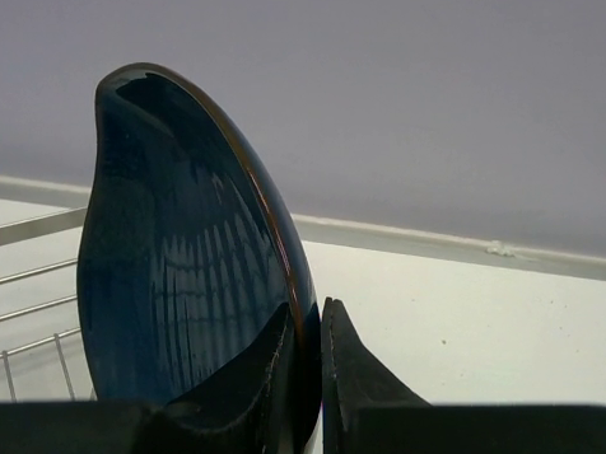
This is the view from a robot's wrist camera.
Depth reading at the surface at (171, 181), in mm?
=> ~174 millimeters
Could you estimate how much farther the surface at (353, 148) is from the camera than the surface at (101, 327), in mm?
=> ~211 millimeters
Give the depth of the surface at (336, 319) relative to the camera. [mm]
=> ~127 millimeters
